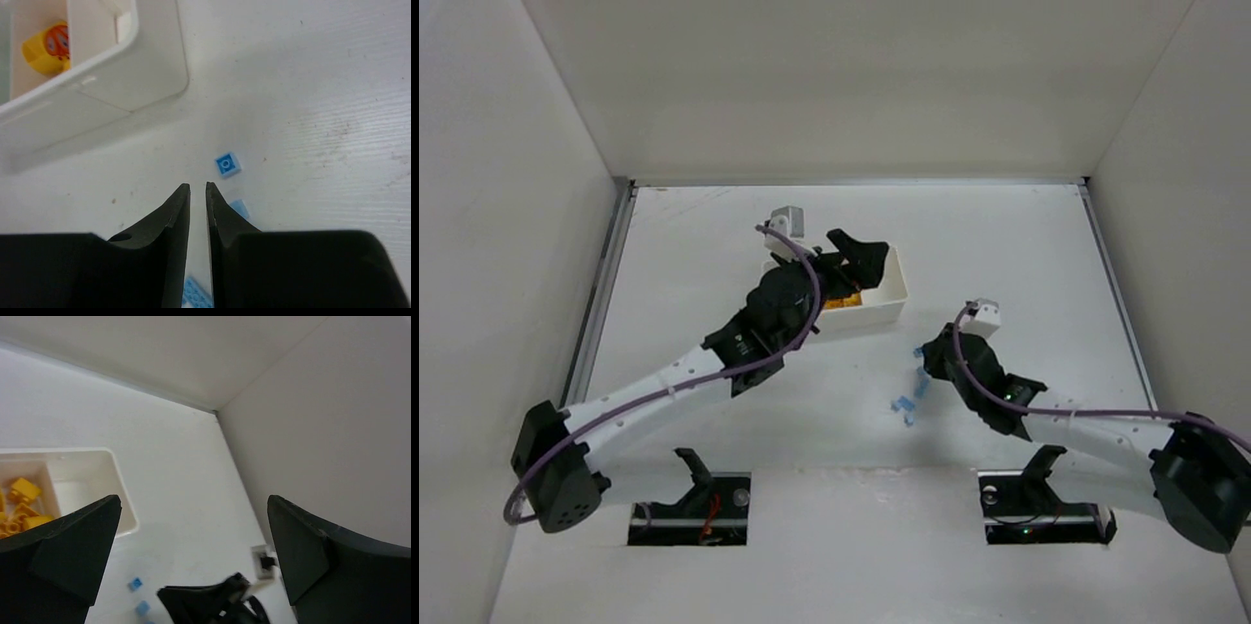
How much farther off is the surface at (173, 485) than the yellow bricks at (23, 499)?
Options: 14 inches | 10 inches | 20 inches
10 inches
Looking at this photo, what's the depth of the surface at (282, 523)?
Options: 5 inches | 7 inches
5 inches
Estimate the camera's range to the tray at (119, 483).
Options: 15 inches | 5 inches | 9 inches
15 inches
